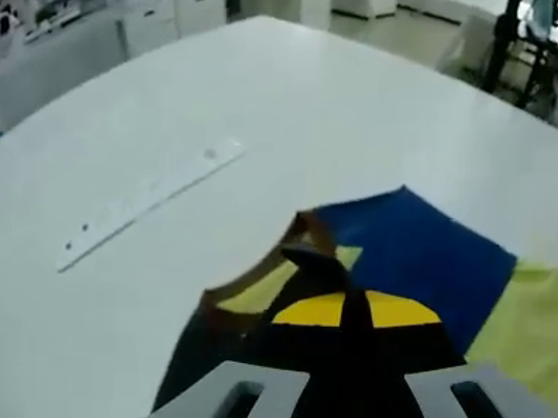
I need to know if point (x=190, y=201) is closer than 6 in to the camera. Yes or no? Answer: no
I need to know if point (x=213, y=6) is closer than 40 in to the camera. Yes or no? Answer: no
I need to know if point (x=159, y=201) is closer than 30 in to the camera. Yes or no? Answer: yes
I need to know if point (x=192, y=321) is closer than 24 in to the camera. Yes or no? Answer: yes
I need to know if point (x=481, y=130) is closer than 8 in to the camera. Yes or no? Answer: no
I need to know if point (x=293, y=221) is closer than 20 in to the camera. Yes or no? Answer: yes
